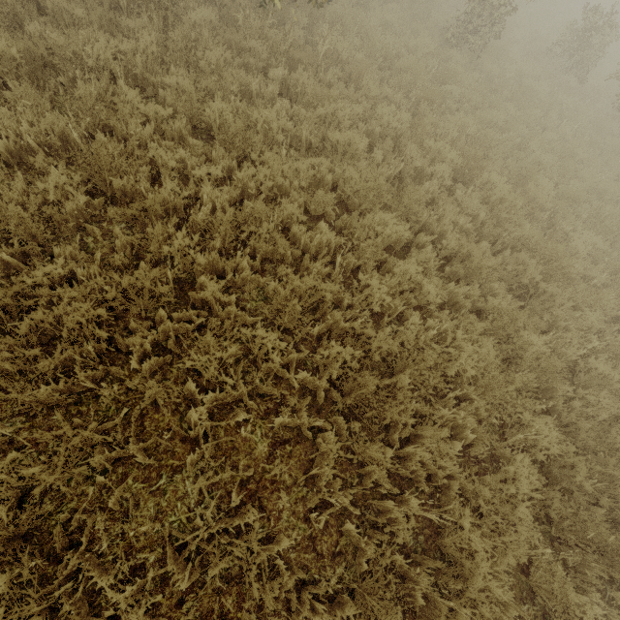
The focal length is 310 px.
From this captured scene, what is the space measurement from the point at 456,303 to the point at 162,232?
4185mm

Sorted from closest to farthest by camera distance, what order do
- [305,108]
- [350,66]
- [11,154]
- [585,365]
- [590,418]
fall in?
[11,154], [590,418], [585,365], [305,108], [350,66]

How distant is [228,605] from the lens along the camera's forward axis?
2453mm

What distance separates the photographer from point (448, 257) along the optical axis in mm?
5418

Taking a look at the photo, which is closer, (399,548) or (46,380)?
(46,380)

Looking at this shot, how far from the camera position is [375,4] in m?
9.25

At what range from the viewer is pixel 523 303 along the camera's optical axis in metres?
5.00

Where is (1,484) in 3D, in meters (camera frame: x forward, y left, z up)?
(2.32, 2.31, -1.31)

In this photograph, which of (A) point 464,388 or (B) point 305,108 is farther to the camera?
(B) point 305,108

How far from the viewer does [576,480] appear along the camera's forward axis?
143 inches

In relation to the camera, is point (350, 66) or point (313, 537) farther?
point (350, 66)

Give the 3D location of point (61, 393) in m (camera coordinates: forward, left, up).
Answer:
(2.76, 2.21, -0.75)

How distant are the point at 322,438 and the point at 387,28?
11.8m

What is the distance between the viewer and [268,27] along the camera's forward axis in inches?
237

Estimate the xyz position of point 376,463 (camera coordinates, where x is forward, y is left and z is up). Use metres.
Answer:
(3.26, -0.70, -1.62)

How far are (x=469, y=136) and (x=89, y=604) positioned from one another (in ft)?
30.9

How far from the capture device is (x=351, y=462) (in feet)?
10.9

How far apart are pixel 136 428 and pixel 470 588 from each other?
317 centimetres

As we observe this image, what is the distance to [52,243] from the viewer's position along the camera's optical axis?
347 centimetres

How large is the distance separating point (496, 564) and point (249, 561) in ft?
8.08

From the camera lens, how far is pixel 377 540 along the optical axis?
305cm

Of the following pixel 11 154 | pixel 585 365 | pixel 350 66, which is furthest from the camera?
pixel 350 66

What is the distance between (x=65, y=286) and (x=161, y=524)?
89.8 inches
